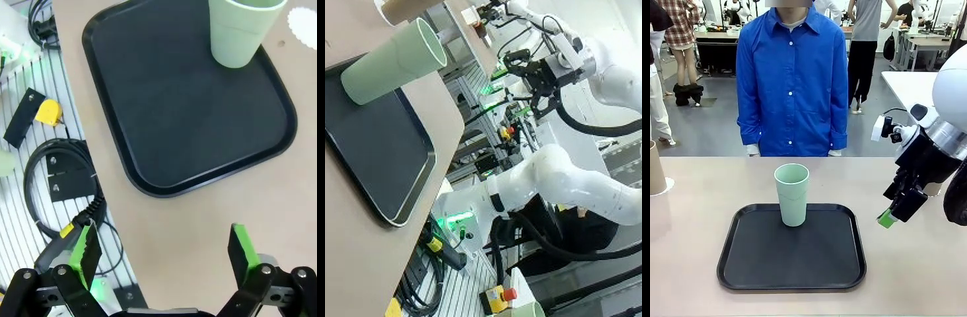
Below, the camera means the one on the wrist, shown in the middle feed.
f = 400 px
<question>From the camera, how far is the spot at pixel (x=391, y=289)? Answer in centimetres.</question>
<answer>about 50.8 cm</answer>
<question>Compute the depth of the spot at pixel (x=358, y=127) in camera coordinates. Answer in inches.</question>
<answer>about 24.0 in</answer>
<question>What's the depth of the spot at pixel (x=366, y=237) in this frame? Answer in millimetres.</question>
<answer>about 508 mm</answer>
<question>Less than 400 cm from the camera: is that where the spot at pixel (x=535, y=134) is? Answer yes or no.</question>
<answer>yes</answer>
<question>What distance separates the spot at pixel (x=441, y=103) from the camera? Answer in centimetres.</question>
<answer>about 109.8 cm</answer>
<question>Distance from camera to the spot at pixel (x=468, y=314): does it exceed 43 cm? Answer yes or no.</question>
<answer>yes</answer>
